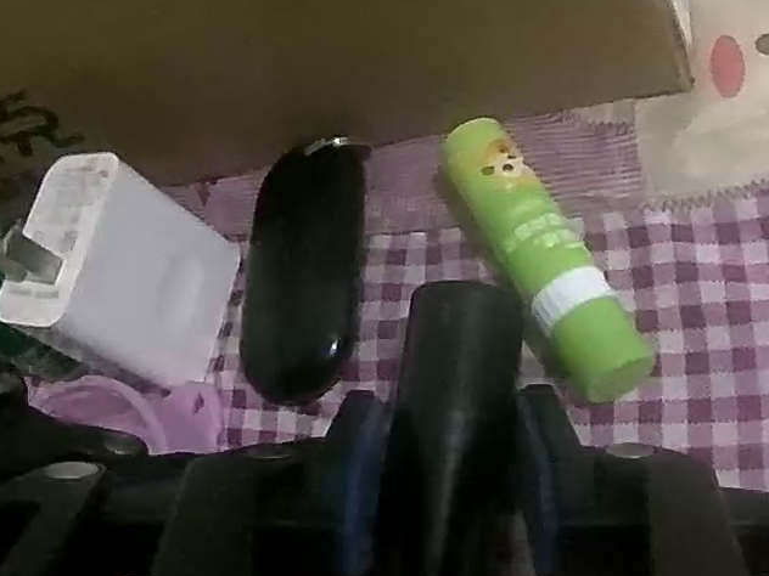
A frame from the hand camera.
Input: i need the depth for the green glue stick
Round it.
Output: 16 centimeters
